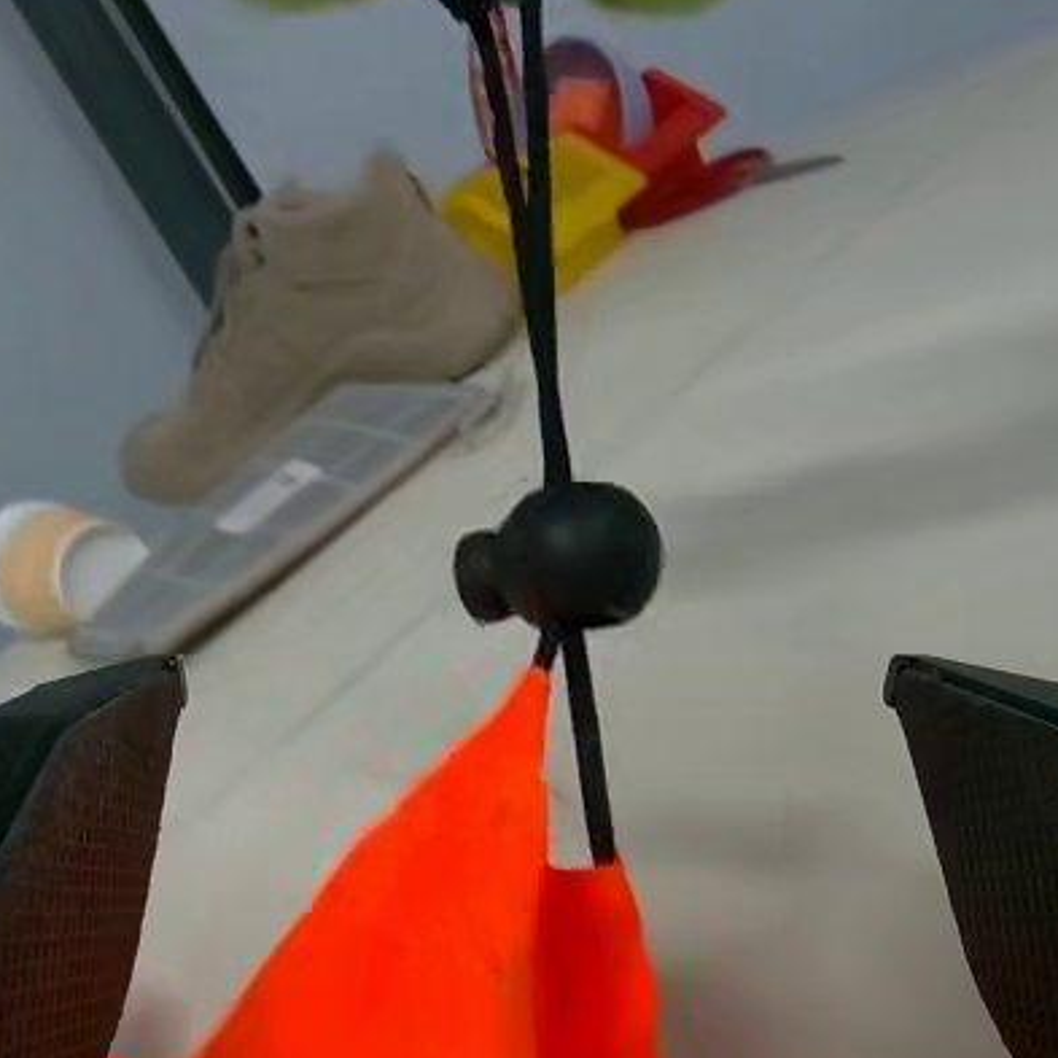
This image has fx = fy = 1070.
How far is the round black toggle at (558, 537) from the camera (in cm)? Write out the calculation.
Physical size ≈ 1.5 cm
Endpoints: (558, 485), (558, 628)
Size in the image = 628 - 485 = 143 px
Depth = focal length × physical size / size in the image = 1070 × 1.5 / 143 = 11.2 cm
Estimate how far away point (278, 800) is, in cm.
28.1
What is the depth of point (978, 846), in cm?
8.8
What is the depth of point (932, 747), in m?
0.097
